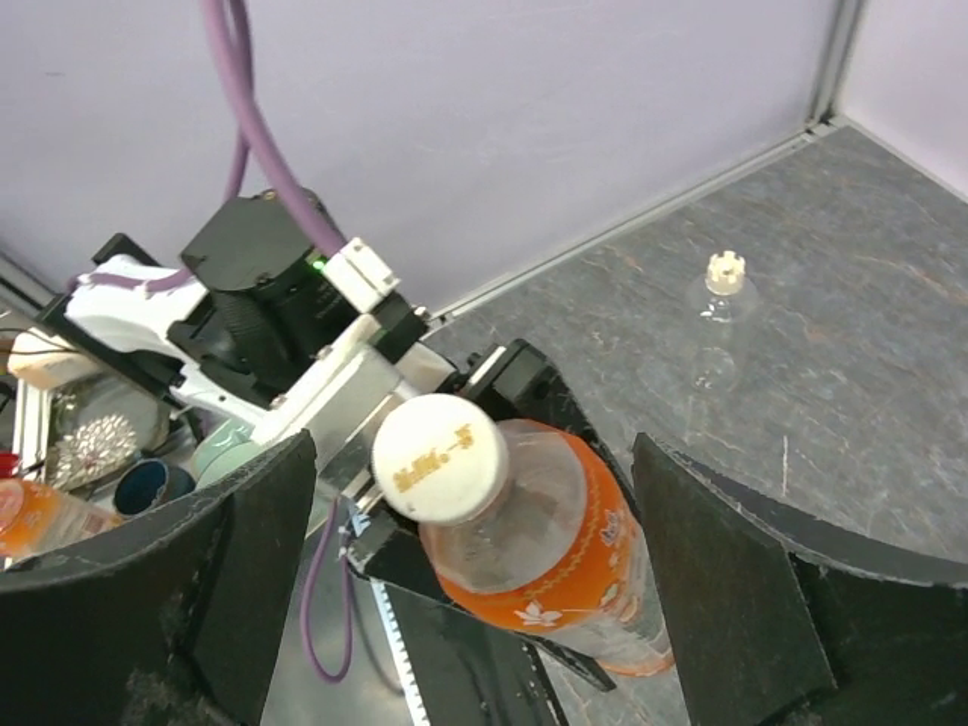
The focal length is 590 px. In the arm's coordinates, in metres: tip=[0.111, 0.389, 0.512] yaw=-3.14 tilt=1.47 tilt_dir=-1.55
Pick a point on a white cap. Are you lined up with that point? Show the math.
White cap: pixel (439, 446)
Going straight down, the gripper lands at: (473, 447)
Offset right in the picture ≈ -0.003 m
Offset up in the picture ≈ -0.008 m
Picture right, in the arm's axes = (cos(yaw), sin(yaw)) = (cos(-3.14), sin(-3.14)) = (-1.000, -0.002)
Picture up, in the arm's axes = (-sin(yaw), cos(yaw)) = (0.002, -1.000)
Move = offset right * picture right + offset up * picture up = -0.003 * (-1.000, -0.002) + (-0.008) * (0.002, -1.000) = (0.003, 0.008) m
Goal = tip + move = (0.111, 0.389) + (0.003, 0.008) = (0.114, 0.397) m
Length of the move = sqrt(0.003^2 + 0.008^2) = 0.009 m
Lined up (within 0.02 m)? 0.009 < 0.02, so yes
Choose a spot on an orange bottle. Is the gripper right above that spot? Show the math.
Orange bottle: pixel (533, 540)
Going straight down, the gripper lands at: (473, 447)
Offset right in the picture ≈ 0.011 m
Offset up in the picture ≈ -0.019 m
Picture right, in the arm's axes = (cos(yaw), sin(yaw)) = (cos(-3.14), sin(-3.14)) = (-1.000, -0.002)
Picture up, in the arm's axes = (-sin(yaw), cos(yaw)) = (0.002, -1.000)
Move = offset right * picture right + offset up * picture up = 0.011 * (-1.000, -0.002) + (-0.019) * (0.002, -1.000) = (-0.011, 0.019) m
Goal = tip + move = (0.111, 0.389) + (-0.011, 0.019) = (0.100, 0.408) m
Length of the move = sqrt((-0.011)^2 + 0.019^2) = 0.022 m
Lined up (within 0.02 m)? 0.022 >= 0.02, so no
